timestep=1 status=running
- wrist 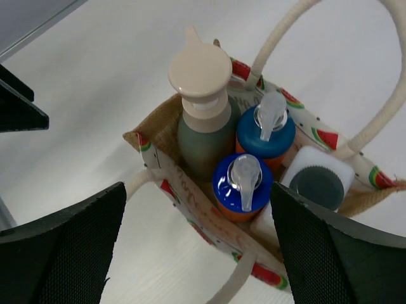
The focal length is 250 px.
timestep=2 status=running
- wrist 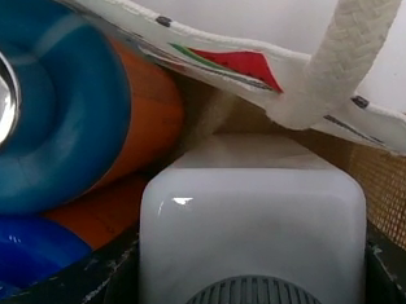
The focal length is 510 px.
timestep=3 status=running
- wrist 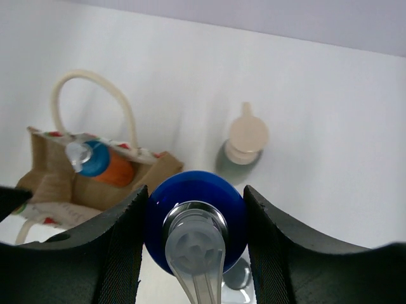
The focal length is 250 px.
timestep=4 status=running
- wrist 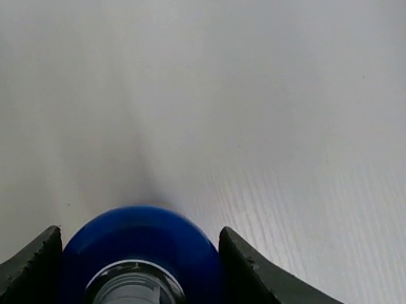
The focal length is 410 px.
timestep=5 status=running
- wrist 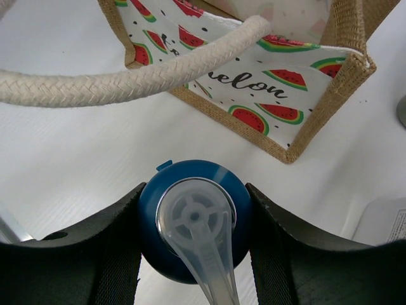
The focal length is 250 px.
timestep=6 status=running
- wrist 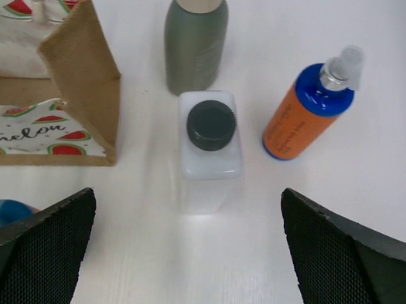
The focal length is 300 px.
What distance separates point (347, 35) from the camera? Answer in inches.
19

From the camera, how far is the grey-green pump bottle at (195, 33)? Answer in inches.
12

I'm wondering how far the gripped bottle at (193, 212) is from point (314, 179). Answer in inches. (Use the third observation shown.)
17

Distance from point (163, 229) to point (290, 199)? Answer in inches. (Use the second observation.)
1

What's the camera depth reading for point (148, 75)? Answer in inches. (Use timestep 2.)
7

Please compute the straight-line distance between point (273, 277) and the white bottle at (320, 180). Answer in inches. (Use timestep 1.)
3

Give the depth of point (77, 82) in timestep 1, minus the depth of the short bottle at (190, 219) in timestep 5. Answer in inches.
14

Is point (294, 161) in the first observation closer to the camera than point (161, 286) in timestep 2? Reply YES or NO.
NO

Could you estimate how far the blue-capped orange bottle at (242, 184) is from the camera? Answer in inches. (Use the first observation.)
7

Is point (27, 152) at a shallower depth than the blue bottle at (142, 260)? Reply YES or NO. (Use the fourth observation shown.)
NO

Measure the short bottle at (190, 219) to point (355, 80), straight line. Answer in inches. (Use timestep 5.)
4

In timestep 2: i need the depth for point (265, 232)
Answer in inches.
4

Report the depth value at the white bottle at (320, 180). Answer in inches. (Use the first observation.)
7

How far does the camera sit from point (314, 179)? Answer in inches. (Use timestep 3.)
19

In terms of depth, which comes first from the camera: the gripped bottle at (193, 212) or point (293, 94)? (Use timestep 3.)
gripped bottle at (193, 212)

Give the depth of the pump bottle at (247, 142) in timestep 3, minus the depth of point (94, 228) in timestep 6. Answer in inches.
-2

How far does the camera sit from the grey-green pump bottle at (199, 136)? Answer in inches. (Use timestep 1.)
9

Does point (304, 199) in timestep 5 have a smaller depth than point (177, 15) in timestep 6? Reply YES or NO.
YES

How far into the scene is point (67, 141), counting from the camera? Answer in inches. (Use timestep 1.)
16

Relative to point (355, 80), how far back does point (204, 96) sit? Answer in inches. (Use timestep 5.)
6

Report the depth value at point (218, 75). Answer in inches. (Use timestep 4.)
11

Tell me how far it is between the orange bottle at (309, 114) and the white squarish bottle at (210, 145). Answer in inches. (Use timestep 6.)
5

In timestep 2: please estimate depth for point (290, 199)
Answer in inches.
4

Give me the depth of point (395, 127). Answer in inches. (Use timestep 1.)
14

